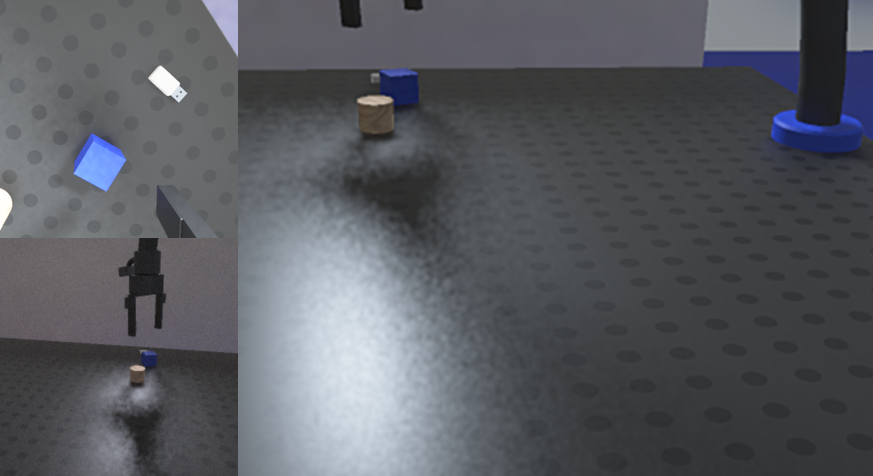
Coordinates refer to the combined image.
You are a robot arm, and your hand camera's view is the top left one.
Q: in the gripper frame, how should the end effector translate to align with the cube, in inches? Translate 0.6 in to the right and 0.1 in up.
In this wrist-cam shot, should you move up or down to point straight at the plug? In the picture, up.
How far to the side of the end effector does the plug lie, in inches? Around 3.2 in to the right.
I want to know how far the plug is from the camera. (in inches) Maybe 8.8 in.
